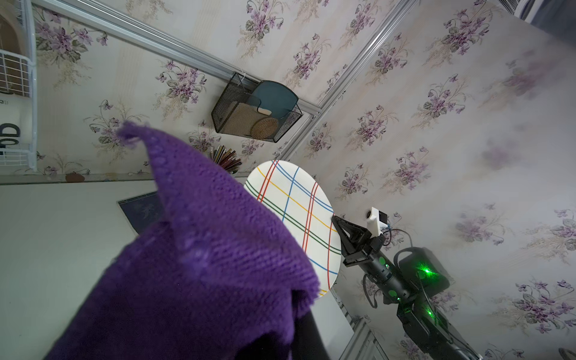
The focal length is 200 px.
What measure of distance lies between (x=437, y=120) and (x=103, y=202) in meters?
1.010

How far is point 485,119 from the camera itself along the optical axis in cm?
60.1

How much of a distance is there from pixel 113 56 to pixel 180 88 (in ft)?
0.458

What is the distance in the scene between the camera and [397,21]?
724mm

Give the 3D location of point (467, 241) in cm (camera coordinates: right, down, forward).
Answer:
(57.4, 18.7, 63.0)

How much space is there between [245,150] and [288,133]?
22.1 cm

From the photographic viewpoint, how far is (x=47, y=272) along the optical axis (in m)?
0.379

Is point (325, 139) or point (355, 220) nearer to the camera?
point (355, 220)

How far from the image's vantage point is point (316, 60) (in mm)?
708

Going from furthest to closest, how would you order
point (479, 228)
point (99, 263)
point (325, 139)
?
point (325, 139) > point (479, 228) > point (99, 263)

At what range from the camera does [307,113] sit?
890mm

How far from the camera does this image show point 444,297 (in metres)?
0.668

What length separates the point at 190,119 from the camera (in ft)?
1.988

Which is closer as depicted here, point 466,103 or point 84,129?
point 84,129

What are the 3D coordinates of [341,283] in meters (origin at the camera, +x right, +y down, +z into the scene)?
(0.250, 0.431, 0.880)

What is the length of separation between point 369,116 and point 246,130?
1.629 ft

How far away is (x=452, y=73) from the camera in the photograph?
64.5cm
